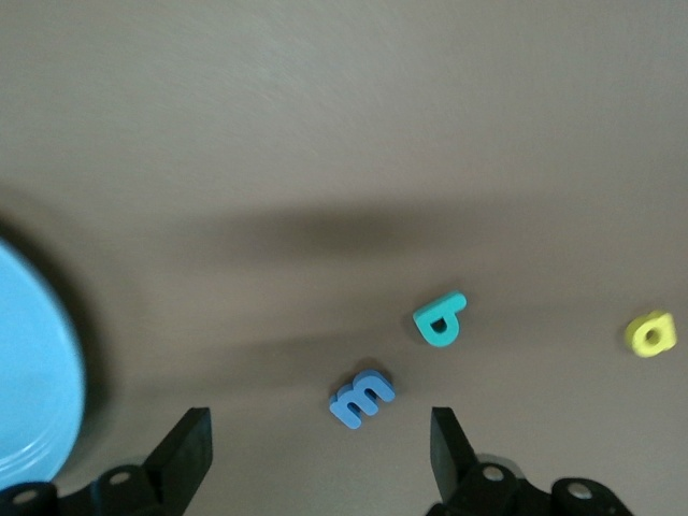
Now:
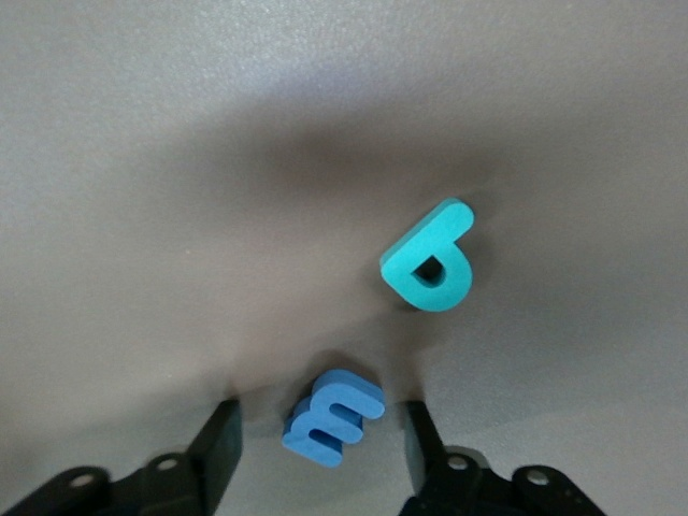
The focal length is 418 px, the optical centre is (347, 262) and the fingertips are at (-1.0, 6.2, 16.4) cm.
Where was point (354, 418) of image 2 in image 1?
[375, 399]
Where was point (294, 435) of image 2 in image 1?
[338, 404]
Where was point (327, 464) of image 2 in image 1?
[351, 427]
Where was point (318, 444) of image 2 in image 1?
[350, 412]
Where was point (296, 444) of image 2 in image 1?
[338, 410]
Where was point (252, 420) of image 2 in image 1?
[311, 392]
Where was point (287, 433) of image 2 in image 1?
[334, 402]
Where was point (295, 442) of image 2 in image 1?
[337, 409]
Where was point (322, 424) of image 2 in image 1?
[357, 400]
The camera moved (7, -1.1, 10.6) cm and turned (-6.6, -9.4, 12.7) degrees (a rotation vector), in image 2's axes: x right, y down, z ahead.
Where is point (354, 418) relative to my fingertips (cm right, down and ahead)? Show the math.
Match in image 1: (375, 399)
Lens distortion: small
Corrected for the turn = (375, 399) rotated by (6.6, 9.4, -12.7) degrees = (467, 334)
Parallax in x = 467 - 354 = 113 px
Pixels from centre = 467 - 347 = 120 px
Depth = (focal length * move right - pixels from centre * move ahead) / parallax = (418 * 7 - 120 * 10.6) / 113 = (2926 - 1272) / 113 = 1654 / 113 = 14.6 cm
Right of the camera = (x - centre x) * depth / focal length = (354 - 347) * 14.6 / 418 = 0.2 cm
Down from the camera = (y - centre y) * depth / focal length = (418 - 262) * 14.6 / 418 = 5.4 cm
From the fingertips = (right, down, depth) - fingertips = (0.2, 5.4, 14.6) - (-1.0, 6.2, 16.4) = (1.2, -0.8, -1.8) cm
Between the fingers? yes
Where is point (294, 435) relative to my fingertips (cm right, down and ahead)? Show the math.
Match in image 1: (338, 404)
Lens distortion: small
Corrected for the turn = (338, 404) rotated by (6.6, 9.4, -12.7) degrees = (432, 345)
Parallax in x = 432 - 294 = 138 px
Pixels from centre = 432 - 347 = 85 px
Depth = (focal length * move right - pixels from centre * move ahead) / parallax = (418 * 7 - 85 * 10.6) / 138 = (2926 - 901) / 138 = 2025 / 138 = 14.7 cm
Right of the camera = (x - centre x) * depth / focal length = (294 - 347) * 14.7 / 418 = -1.9 cm
Down from the camera = (y - centre y) * depth / focal length = (435 - 262) * 14.7 / 418 = 6.1 cm
From the fingertips = (right, down, depth) - fingertips = (-1.9, 6.1, 14.7) - (-1.0, 6.2, 16.4) = (-0.9, -0.1, -1.7) cm
Between the fingers? yes
